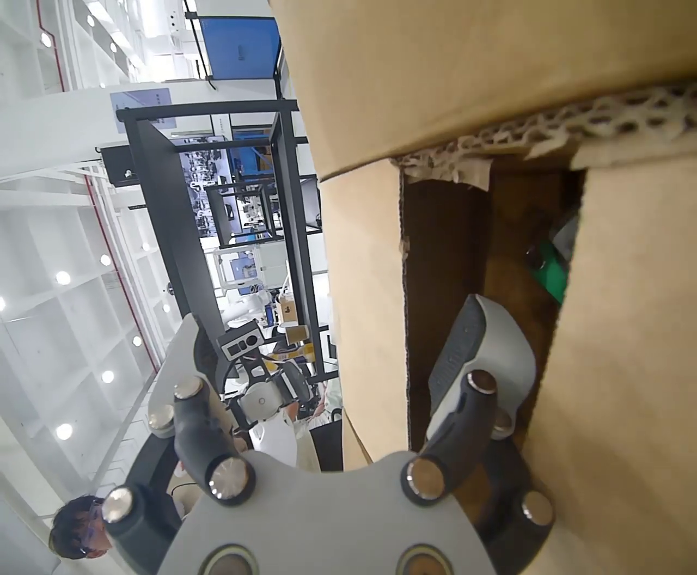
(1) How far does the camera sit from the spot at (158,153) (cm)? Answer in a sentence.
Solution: The distance from the camera to the spot at (158,153) is 64.3 cm.
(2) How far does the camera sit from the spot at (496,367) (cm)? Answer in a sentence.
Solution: The distance from the camera to the spot at (496,367) is 7.5 cm.
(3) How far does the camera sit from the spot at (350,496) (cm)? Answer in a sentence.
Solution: The distance from the camera to the spot at (350,496) is 5.7 cm.
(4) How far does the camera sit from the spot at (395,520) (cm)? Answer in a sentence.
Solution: The distance from the camera to the spot at (395,520) is 5.5 cm.
